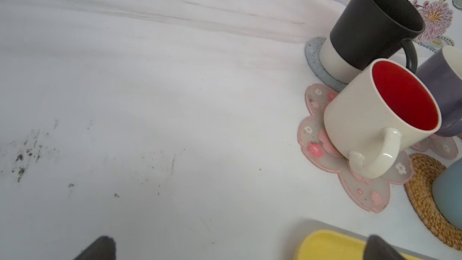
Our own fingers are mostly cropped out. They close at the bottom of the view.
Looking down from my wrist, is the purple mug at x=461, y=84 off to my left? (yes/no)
No
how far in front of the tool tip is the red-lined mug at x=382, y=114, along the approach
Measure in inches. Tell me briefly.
The red-lined mug at x=382, y=114 is 5.7 in ahead.
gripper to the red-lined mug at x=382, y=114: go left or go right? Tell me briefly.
Right, that's it.
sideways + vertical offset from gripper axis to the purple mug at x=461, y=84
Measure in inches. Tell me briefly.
Shift 10.7 in to the right and 1.2 in down.
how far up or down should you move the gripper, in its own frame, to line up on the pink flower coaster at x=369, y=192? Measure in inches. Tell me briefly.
Move the gripper 4.6 in down.
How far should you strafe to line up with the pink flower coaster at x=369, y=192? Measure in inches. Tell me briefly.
5.6 in to the right, approximately.
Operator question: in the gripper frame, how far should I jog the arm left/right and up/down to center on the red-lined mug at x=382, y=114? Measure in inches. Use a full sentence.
It's 5.2 in to the right and 1.0 in down in the gripper's frame.
